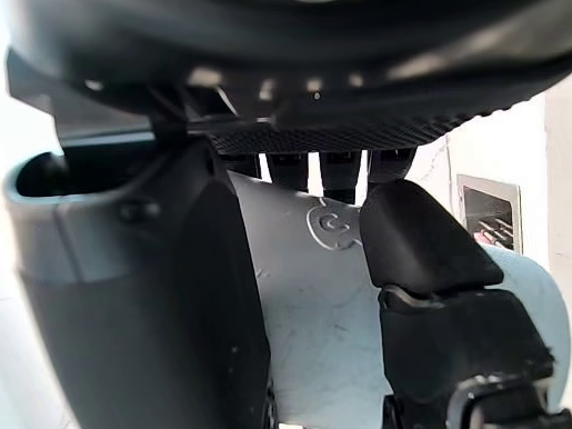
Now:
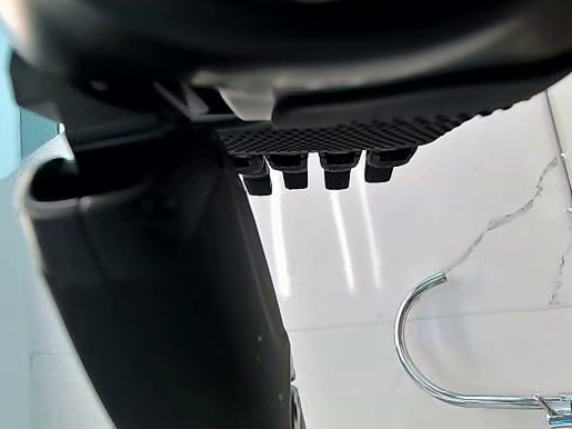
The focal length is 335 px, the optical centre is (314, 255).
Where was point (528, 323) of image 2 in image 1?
hidden
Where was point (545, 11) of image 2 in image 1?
on the gripper
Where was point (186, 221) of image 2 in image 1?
on the gripper
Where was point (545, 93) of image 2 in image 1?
hidden
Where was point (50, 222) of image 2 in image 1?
on the gripper
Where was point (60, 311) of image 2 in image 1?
on the gripper
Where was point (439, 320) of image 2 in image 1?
hidden
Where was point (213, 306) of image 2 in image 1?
on the gripper
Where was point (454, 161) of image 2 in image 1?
hidden
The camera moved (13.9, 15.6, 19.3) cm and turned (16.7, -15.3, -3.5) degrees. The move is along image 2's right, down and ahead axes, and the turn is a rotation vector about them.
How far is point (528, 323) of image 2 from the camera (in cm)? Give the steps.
Match in image 1: hidden, so can't triangulate
Depth: about 60.0 cm
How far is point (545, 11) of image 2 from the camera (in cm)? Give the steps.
Match in image 1: it moves with the camera, so can't triangulate
Depth: about 4.6 cm
